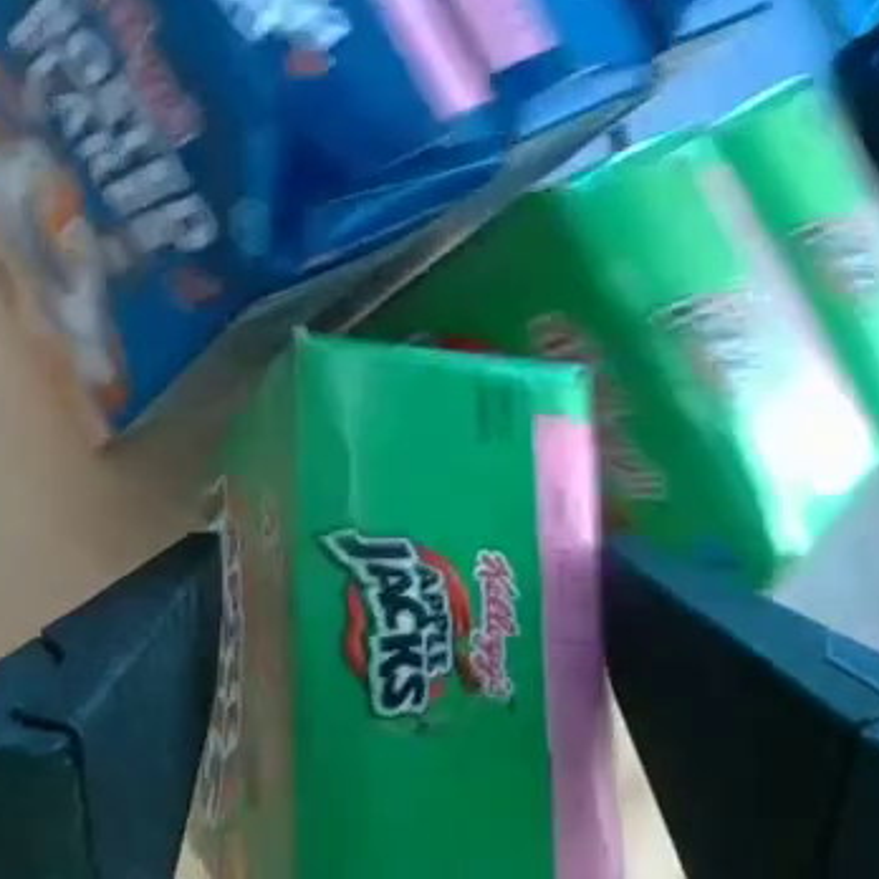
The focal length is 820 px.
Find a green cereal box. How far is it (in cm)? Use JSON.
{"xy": [622, 274], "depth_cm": 12.4}
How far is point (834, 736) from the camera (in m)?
0.06
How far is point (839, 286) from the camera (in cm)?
14.5
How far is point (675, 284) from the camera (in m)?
0.13
